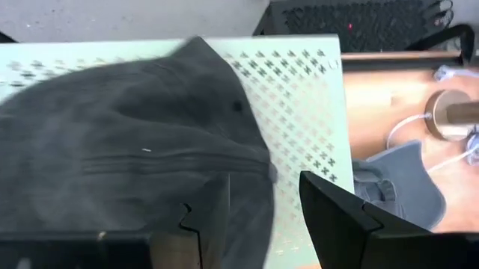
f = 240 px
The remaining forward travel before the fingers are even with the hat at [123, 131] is 3.1 in.
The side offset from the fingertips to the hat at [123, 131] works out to 3.9 in to the left.
